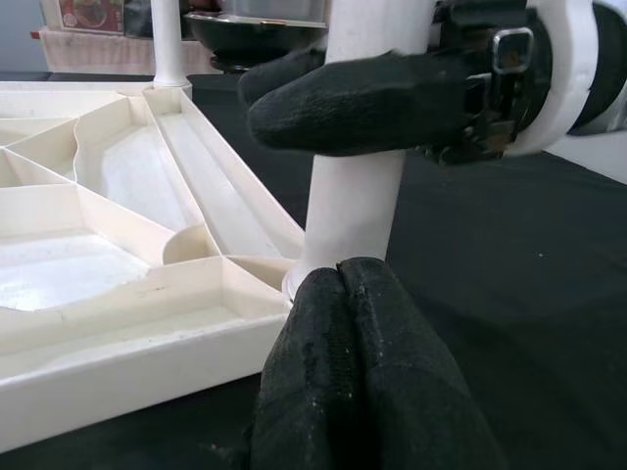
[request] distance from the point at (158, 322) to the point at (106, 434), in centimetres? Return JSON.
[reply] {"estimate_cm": 5.2}
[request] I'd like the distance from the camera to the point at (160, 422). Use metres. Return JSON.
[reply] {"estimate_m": 0.147}
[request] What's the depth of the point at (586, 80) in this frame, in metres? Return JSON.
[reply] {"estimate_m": 0.119}
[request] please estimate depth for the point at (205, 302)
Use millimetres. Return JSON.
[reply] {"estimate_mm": 189}
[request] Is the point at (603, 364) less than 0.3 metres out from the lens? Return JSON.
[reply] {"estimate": true}
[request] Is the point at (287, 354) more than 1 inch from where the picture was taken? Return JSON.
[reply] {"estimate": true}
